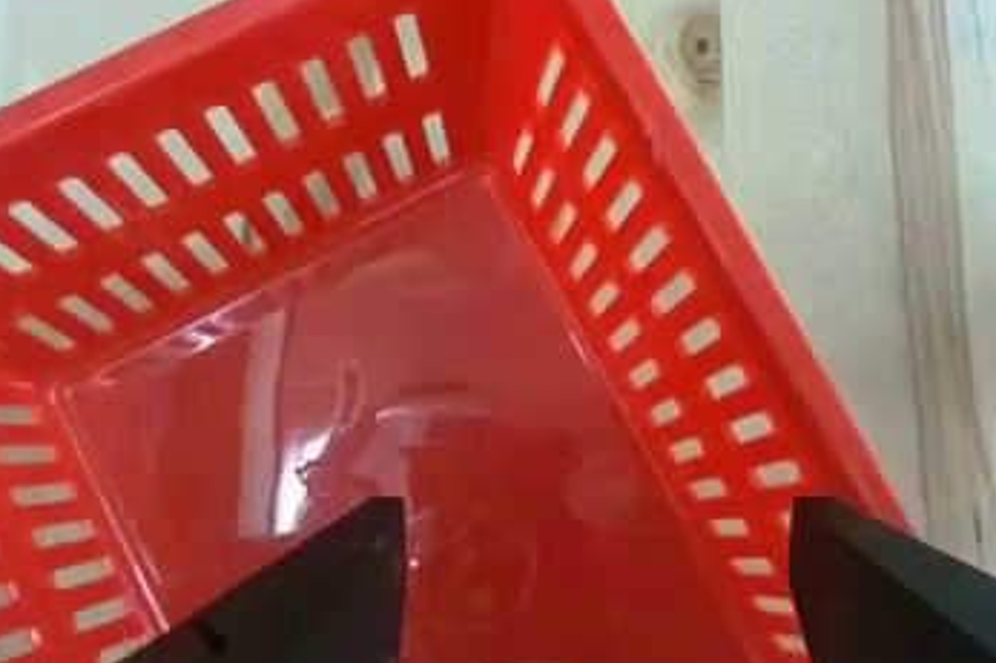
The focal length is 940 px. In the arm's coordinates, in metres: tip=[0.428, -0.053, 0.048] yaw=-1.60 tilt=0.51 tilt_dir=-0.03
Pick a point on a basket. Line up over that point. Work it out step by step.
Basket: at (322, 265)
Spot straight below the gripper: (592, 545)
Gap right in the picture ≈ -0.047 m
Gap up in the picture ≈ 0.049 m
Picture right, in the arm's axes = (cos(yaw), sin(yaw)) = (cos(-1.60), sin(-1.60)) = (-0.029, -1.000)
Picture up, in the arm's axes = (-sin(yaw), cos(yaw)) = (1.000, -0.029)
Move = gap right × picture right + gap up × picture up = -0.047 × (-0.029, -1.000) + 0.049 × (1.000, -0.029) = (0.050, 0.046) m
New position = tip + move = (0.428, -0.053) + (0.050, 0.046) = (0.478, -0.007) m
Distance to move = √(0.050² + 0.046²) = 0.068 m
Already lined up (within 0.02 m)? 0.068 ≥ 0.02, so no
